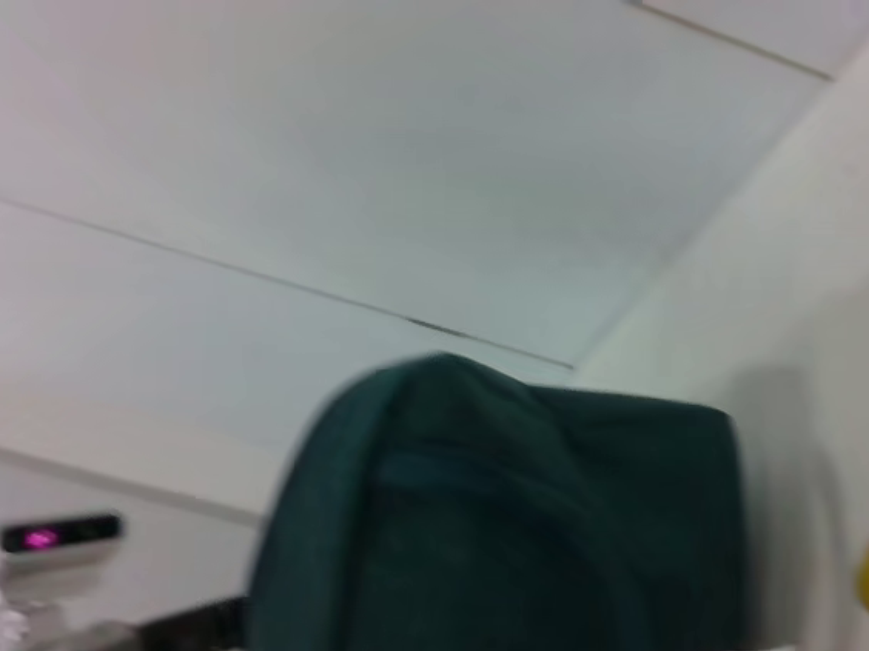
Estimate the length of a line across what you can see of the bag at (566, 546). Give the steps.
Real size ~ 19.5 cm
Endpoints: (262, 546), (746, 546)
Size in the image = 746 - 262 = 484 px
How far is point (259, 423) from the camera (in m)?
1.07
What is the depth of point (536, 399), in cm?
40.7
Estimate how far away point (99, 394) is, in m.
1.08
